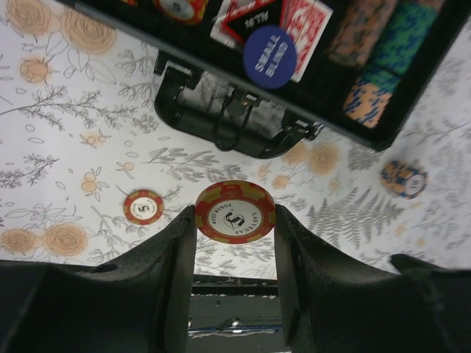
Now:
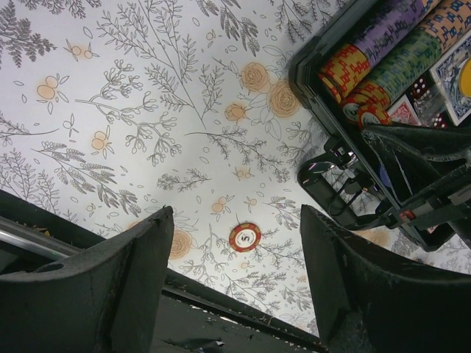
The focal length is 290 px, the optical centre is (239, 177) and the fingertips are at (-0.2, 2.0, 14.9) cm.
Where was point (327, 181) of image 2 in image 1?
[195, 109]
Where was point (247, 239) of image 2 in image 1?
[147, 209]
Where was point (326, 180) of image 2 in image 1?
[193, 109]
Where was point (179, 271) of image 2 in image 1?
[90, 264]
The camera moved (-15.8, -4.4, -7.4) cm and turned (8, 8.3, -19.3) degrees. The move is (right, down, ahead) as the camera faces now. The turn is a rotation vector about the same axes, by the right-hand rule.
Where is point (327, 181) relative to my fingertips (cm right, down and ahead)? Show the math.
Same point in image 1: (195, 109)
Lens distortion: small
Without the rotation = (195, 109) rotated by (-8, -8.3, 19.3) degrees = (172, 131)
Parallax in x = 172 - 327 = -155 px
Pixels from centre = 172 - 239 = -67 px
Depth = (focal length * move right - pixels from centre * move ahead) / parallax = (290 * (-15.8) - (-67) * (-7.4)) / (-155) = (-4582 - 495.8) / (-155) = -5077.8 / (-155) = 32.8 cm
Right of the camera = (x - centre x) * depth / focal length = (327 - 239) * 32.8 / 290 = 10.0 cm
Down from the camera = (y - centre y) * depth / focal length = (181 - 177) * 32.8 / 290 = 0.5 cm
Offset = (right, down, depth) - fingertips = (10.0, 0.5, 32.8) - (-0.2, 2.0, 14.9) = (10.2, -1.5, 17.9) cm
Between the fingers? no
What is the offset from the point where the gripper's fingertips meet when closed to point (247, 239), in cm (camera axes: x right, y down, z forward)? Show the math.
Same point in image 1: (147, 209)
Lens distortion: small
Without the rotation = (147, 209) rotated by (-8, -8.3, 19.3) degrees = (84, 211)
Parallax in x = 84 - 247 = -163 px
Pixels from centre = 84 - 239 = -155 px
Depth = (focal length * move right - pixels from centre * move ahead) / parallax = (290 * (-15.8) - (-155) * (-7.4)) / (-163) = (-4582 - 1147) / (-163) = -5729 / (-163) = 35.1 cm
Right of the camera = (x - centre x) * depth / focal length = (247 - 239) * 35.1 / 290 = 1.0 cm
Down from the camera = (y - centre y) * depth / focal length = (239 - 177) * 35.1 / 290 = 7.5 cm
Offset = (right, down, depth) - fingertips = (1.0, 7.5, 35.1) - (-0.2, 2.0, 14.9) = (1.2, 5.5, 20.2) cm
Between the fingers? no
